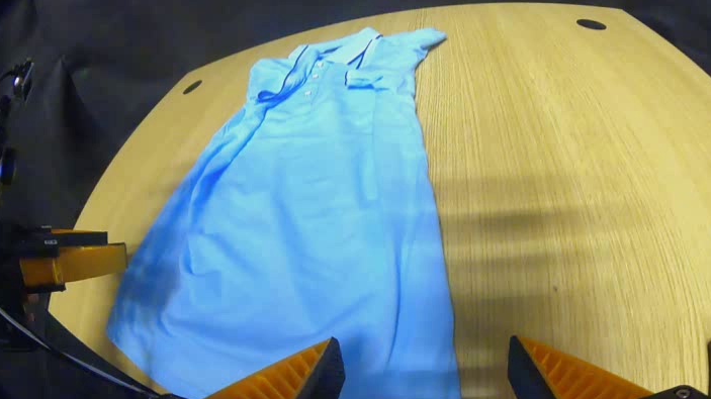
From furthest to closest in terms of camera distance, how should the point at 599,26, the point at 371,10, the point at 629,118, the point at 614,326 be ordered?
1. the point at 371,10
2. the point at 599,26
3. the point at 629,118
4. the point at 614,326

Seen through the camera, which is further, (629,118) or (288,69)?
(288,69)

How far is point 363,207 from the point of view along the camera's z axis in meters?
0.252

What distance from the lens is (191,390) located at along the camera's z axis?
0.189 meters

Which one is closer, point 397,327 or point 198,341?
point 397,327

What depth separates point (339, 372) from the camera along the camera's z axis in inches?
5.36

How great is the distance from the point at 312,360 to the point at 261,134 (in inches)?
12.31

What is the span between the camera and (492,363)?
153mm

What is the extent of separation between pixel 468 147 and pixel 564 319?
17.8 centimetres

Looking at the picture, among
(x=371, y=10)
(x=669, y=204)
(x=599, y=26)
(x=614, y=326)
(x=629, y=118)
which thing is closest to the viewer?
(x=614, y=326)

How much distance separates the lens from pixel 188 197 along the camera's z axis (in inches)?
13.03

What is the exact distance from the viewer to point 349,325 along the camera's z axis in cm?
19.2

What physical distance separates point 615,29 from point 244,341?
686mm

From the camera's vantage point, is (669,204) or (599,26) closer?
(669,204)

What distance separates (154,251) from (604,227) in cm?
41.4

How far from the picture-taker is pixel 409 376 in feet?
0.528

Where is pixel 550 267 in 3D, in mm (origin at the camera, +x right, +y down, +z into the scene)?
(124, 50, 177)

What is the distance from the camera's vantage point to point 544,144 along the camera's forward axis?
241 millimetres

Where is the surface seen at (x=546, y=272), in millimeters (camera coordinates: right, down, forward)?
(120, 53, 176)

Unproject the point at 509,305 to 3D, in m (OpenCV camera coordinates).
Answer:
(0.092, 0.075, 0.172)

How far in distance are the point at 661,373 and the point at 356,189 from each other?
277mm

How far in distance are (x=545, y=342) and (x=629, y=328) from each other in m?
0.058

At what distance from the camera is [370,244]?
227 mm
